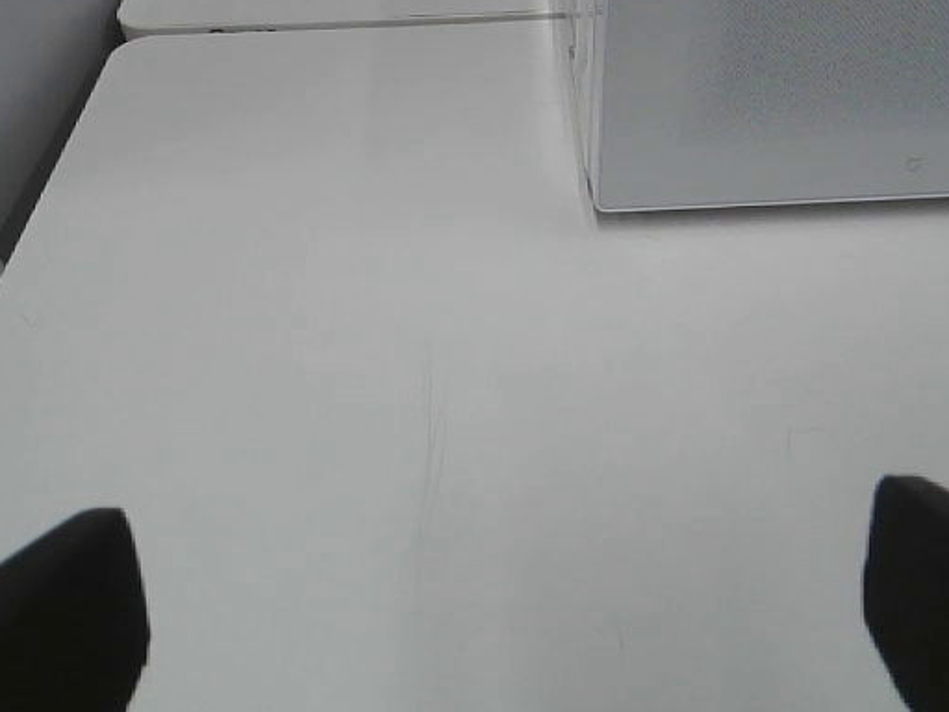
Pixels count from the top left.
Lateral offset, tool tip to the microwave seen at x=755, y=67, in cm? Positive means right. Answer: 12.8
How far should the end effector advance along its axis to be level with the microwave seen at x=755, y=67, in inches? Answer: 14.7
